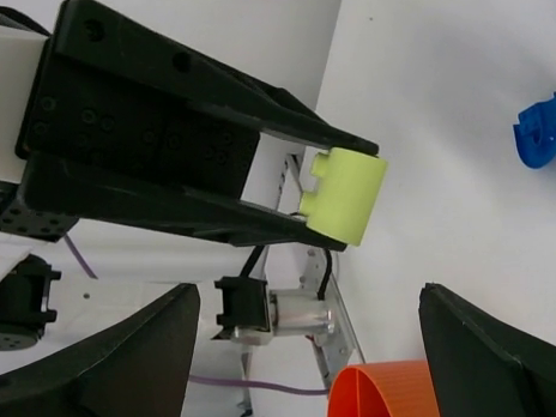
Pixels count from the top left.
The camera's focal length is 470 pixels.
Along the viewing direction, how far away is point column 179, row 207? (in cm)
18.8 centimetres.
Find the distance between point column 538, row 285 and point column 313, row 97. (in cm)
60.9 centimetres.
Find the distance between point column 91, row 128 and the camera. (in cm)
19.6 centimetres.
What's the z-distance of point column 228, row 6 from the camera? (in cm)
72.4 centimetres.
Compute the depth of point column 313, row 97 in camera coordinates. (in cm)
84.3 centimetres.
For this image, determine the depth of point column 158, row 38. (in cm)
18.3 centimetres.
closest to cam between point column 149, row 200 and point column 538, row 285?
Point column 149, row 200.
